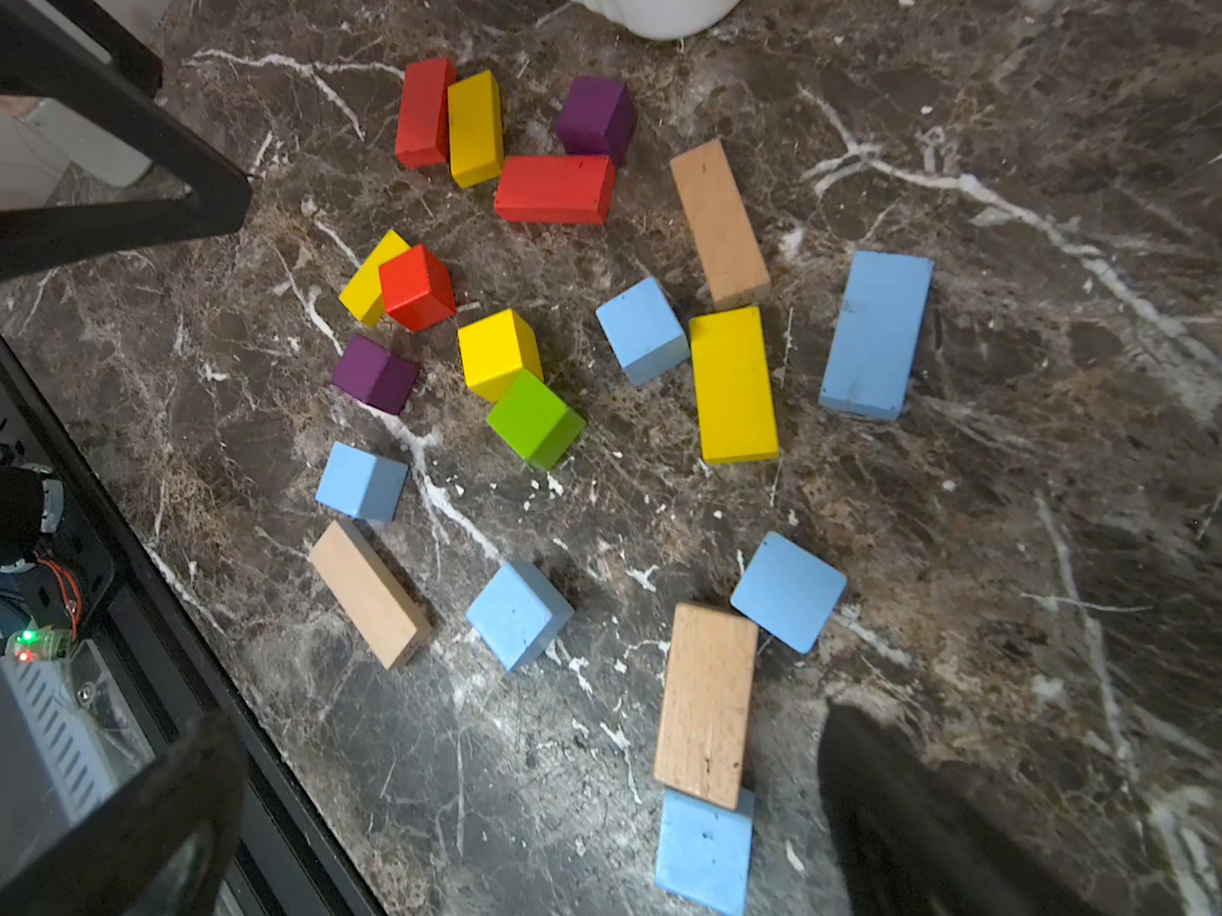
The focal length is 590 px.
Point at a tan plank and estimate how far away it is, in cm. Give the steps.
Pixel: (709, 663)
Edges: (663, 700), (748, 710)
Apparent span = √((748 - 663)² + (710 - 700)²) = 86 px
True span ≈ 2.9 cm
Distance = focal length · true span / apparent span = 590 · 2.9 / 86 = 19.9 cm
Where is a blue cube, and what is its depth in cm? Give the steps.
Pixel: (517, 616)
Edges: (490, 581), (547, 646)
Apparent span = √((547 - 490)² + (646 - 581)²) = 86 px
True span ≈ 3.5 cm
Distance = focal length · true span / apparent span = 590 · 3.5 / 86 = 24.0 cm
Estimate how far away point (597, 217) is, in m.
0.302
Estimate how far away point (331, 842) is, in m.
0.288
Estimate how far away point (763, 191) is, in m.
0.281
